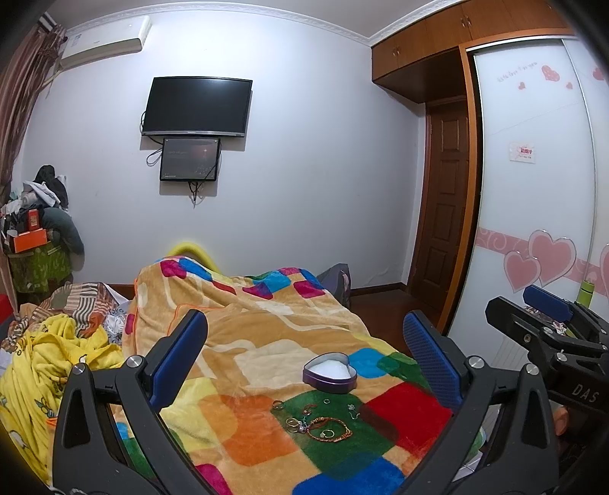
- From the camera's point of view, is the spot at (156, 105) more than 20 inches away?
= yes
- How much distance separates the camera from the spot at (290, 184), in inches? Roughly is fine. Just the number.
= 66
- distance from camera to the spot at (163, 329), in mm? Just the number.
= 554
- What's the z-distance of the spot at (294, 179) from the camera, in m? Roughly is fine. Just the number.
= 1.68
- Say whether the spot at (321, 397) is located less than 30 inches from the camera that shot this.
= yes
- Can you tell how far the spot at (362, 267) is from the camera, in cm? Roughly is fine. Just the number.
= 213
